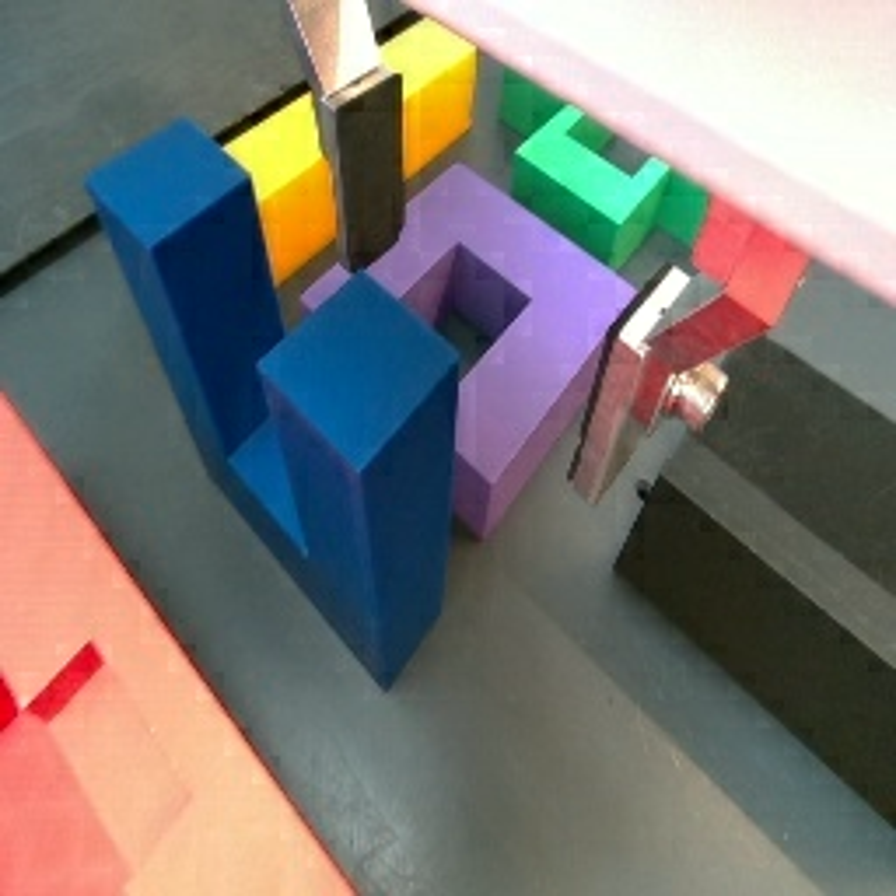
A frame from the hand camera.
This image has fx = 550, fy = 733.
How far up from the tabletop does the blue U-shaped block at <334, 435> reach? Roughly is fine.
Approximately 0.10 metres.
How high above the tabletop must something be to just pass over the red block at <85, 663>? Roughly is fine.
Approximately 0.05 metres.
